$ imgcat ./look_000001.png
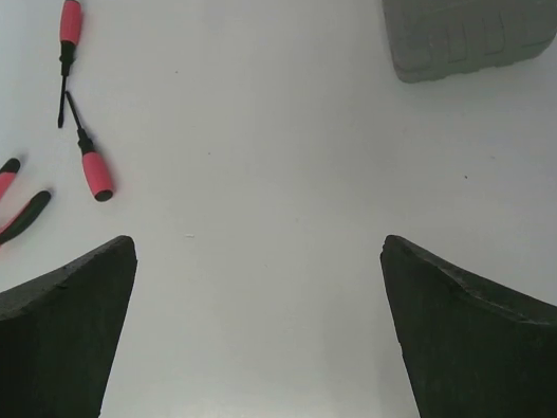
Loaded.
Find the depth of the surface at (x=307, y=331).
about 35.1 cm

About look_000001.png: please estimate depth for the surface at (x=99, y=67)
about 47.1 cm

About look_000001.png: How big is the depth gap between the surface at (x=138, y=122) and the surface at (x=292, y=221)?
about 6.8 cm

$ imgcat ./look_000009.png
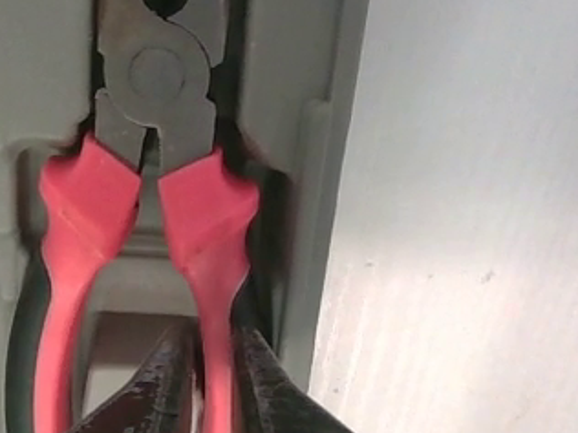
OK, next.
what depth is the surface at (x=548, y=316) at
about 19.1 cm

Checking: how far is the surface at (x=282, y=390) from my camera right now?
about 10.5 cm

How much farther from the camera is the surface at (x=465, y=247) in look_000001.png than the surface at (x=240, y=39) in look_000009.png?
18.8 cm

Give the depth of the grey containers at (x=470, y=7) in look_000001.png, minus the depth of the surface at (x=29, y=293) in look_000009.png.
17.5 cm

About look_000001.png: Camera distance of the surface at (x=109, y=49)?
about 47.2 cm

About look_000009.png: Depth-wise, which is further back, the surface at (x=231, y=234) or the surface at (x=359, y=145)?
the surface at (x=359, y=145)

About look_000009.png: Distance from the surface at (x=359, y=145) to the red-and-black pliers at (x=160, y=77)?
about 5.4 cm

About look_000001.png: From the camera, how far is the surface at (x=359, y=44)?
about 38.7 cm

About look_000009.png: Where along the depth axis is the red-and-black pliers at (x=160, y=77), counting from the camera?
about 12.8 cm

